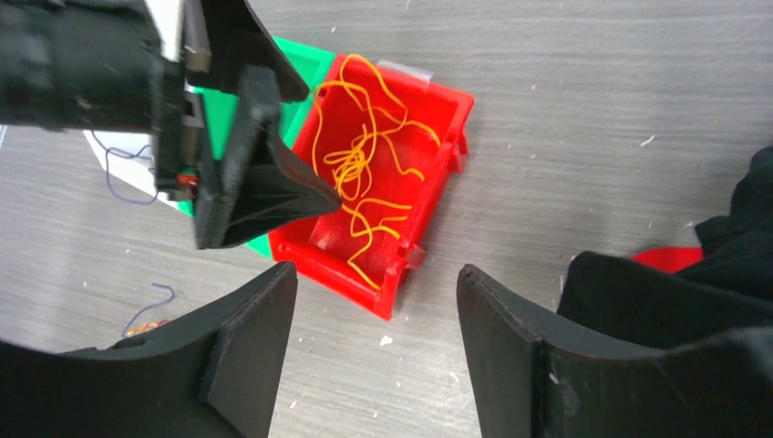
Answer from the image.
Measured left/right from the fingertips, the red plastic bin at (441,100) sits 48 millimetres right.
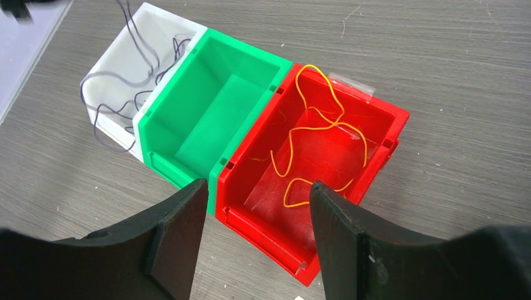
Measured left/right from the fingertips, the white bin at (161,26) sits 139 millimetres left.
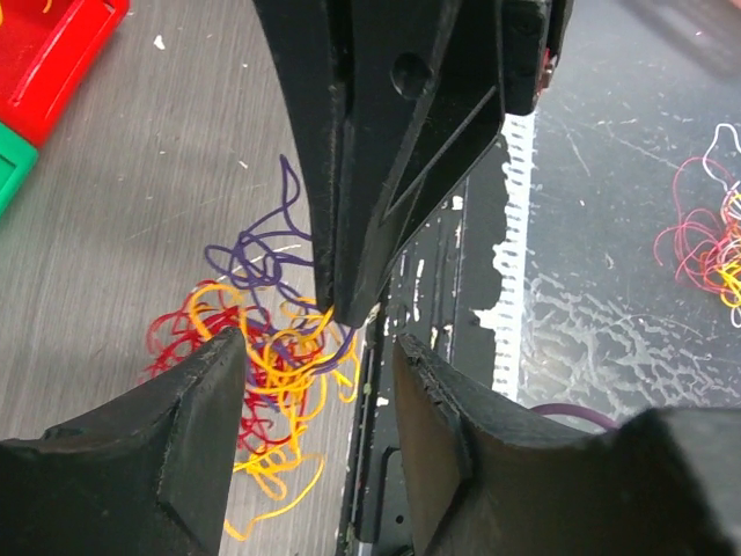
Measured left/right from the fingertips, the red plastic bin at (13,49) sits 204 millimetres left.
